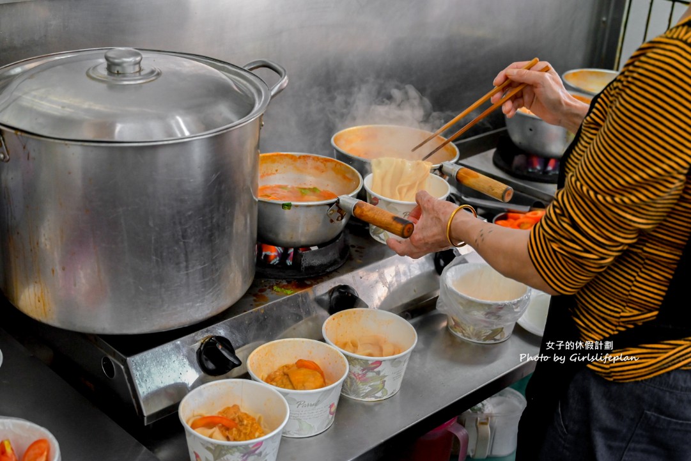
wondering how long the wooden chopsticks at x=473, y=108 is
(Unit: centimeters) 25.3 cm
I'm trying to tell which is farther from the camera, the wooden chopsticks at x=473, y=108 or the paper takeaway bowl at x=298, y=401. The wooden chopsticks
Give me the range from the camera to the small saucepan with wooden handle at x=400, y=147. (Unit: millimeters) 2054 mm
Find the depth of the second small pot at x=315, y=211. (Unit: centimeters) 167.9 cm
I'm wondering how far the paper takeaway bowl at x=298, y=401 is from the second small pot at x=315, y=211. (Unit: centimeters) 31.0 cm
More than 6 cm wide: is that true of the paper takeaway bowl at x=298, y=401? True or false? True
